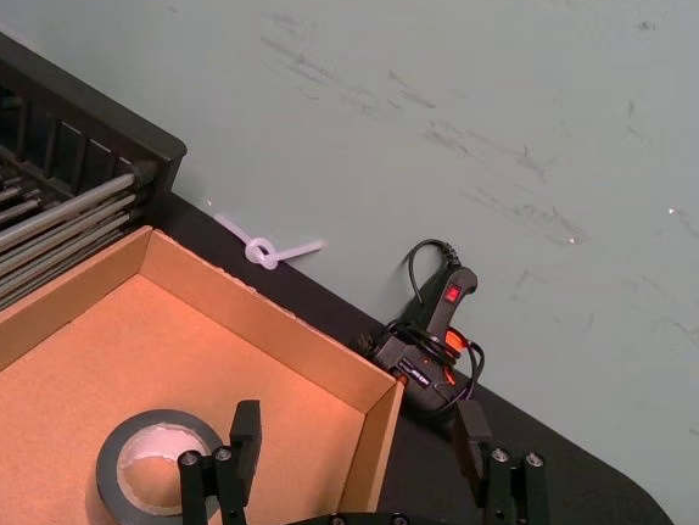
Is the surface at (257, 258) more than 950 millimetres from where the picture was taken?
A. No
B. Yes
A.
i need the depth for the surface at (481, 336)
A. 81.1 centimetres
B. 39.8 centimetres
B.
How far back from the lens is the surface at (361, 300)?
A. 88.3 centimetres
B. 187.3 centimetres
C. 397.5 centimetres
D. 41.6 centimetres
D.
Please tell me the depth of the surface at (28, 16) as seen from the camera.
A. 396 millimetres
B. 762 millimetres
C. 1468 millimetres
A.
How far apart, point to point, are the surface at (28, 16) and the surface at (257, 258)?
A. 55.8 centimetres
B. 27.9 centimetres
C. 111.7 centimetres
B.
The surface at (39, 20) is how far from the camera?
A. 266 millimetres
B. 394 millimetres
B.
